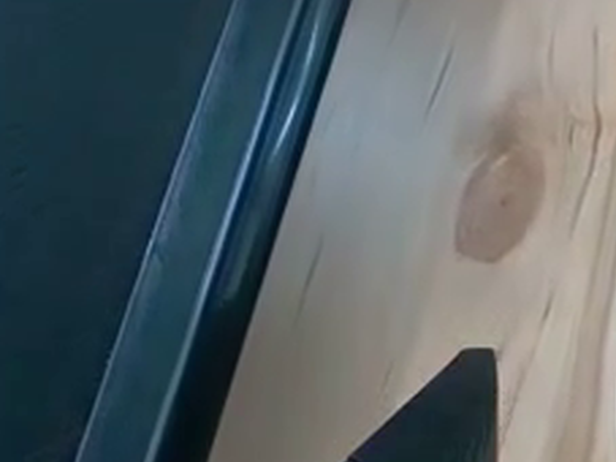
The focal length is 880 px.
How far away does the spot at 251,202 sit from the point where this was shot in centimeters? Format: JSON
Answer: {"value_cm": 17}
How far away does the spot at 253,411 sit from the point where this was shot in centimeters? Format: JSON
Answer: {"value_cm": 18}
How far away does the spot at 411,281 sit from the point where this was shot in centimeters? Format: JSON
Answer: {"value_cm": 18}
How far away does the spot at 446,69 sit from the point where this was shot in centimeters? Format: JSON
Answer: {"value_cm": 19}
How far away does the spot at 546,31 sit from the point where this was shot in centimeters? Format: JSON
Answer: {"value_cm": 19}
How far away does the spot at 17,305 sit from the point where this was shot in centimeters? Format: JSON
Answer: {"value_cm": 17}
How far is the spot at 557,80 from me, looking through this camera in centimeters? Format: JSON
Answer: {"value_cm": 19}
